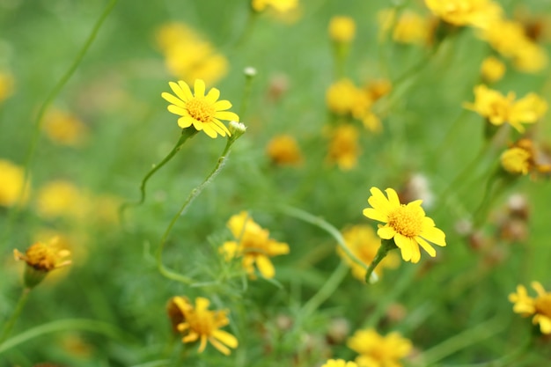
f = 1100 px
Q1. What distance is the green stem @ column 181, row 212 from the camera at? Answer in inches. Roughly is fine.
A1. approximately 10 inches

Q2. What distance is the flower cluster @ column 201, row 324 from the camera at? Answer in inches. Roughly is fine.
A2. approximately 10 inches

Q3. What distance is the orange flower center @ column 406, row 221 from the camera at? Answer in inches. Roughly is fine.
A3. approximately 10 inches

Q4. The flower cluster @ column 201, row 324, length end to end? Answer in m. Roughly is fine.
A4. approximately 0.02 metres

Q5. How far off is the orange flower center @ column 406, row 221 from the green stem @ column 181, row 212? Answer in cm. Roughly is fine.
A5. approximately 5 centimetres

